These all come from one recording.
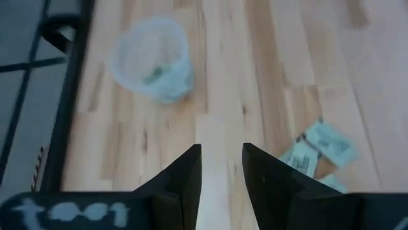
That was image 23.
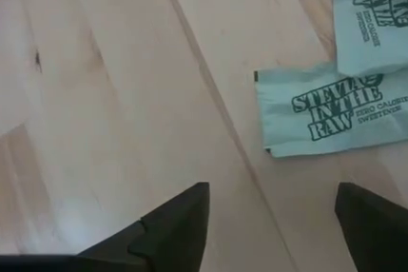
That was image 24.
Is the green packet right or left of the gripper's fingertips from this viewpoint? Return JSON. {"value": "right"}
